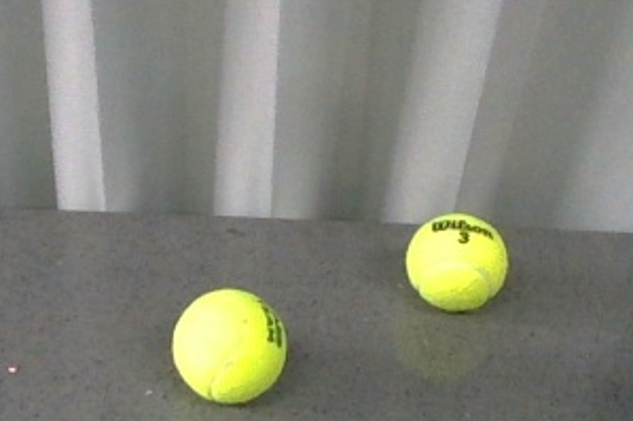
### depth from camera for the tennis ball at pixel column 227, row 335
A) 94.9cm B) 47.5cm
B

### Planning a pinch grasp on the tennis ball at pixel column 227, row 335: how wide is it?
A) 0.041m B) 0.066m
B

